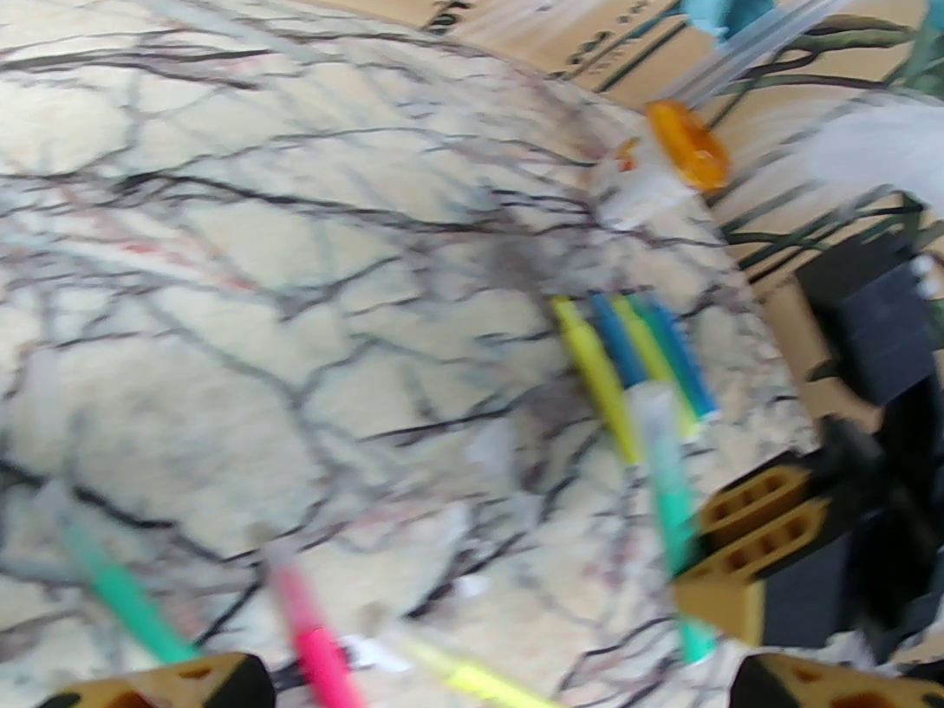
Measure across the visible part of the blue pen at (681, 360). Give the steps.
Actual size: about 11.7 cm
Endpoints: (642, 292), (714, 416)
Size in the image = sqrt((714 - 642)^2 + (416 - 292)^2) = 143 px
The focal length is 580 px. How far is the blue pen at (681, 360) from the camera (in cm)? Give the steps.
Depth = focal length * actual size / size in the image = 580 * 11.7 / 143 = 47.5 cm
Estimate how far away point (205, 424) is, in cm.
20.3
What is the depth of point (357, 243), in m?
0.289
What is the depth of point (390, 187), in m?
0.323
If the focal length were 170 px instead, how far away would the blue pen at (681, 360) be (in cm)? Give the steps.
Depth = focal length * actual size / size in the image = 170 * 11.7 / 143 = 13.9 cm
